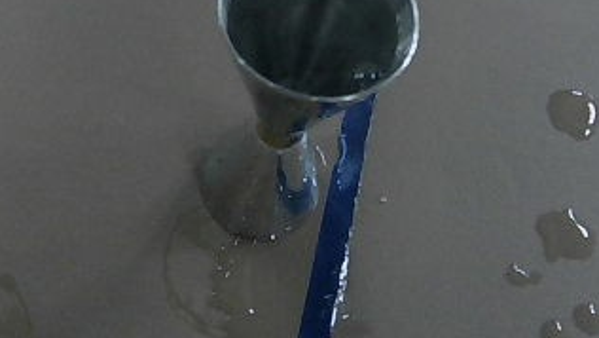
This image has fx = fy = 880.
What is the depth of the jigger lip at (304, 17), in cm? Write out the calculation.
Actual span ≈ 4.8 cm
Endpoints: (218, 17), (417, 17)
Apparent span = 417 - 218 = 199 px
Depth = focal length · actual span / apparent span = 880 · 4.8 / 199 = 21.2 cm
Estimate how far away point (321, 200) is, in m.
0.305
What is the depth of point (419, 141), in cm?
32.3
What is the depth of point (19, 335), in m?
0.269
